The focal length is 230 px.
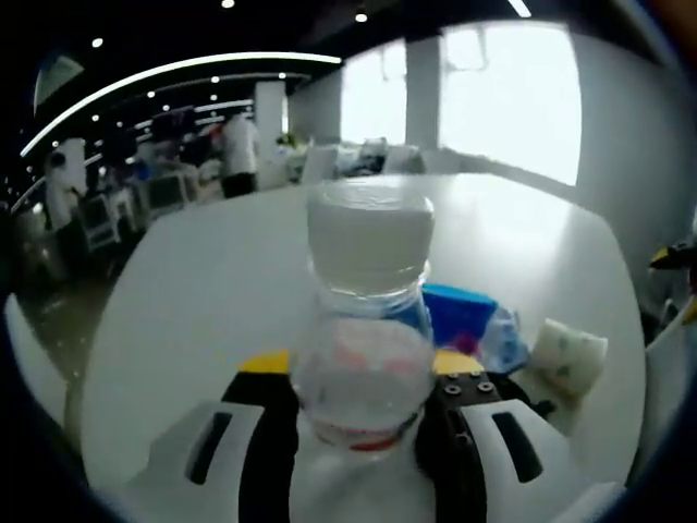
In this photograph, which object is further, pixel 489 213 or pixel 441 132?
pixel 441 132

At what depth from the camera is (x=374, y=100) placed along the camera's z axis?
126.39 inches

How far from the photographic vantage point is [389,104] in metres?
2.99

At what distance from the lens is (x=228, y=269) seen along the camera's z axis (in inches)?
13.47

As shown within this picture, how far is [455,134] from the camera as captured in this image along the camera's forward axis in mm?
2326

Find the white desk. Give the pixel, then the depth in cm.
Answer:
[218,283], 30.6 cm

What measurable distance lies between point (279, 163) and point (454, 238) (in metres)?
2.75

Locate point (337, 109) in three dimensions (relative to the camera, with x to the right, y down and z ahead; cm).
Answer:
(-42.8, -292.2, 395.1)

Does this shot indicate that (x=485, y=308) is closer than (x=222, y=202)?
Yes

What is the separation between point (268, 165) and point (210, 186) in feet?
2.94

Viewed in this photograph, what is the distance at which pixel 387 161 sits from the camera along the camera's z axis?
2160 mm

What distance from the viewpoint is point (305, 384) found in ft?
0.25

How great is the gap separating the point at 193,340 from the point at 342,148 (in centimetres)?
323.7

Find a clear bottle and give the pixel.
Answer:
[365, 315]

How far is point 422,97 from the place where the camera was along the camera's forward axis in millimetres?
2459

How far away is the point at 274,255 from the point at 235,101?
234.14 inches

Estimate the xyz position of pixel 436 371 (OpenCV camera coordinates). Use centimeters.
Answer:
(3.1, 4.6, 8.2)

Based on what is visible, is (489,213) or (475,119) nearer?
(489,213)

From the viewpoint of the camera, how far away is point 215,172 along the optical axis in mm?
2046
